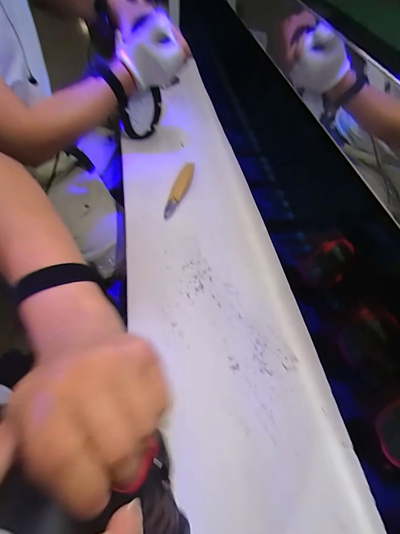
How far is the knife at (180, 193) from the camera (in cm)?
59.8
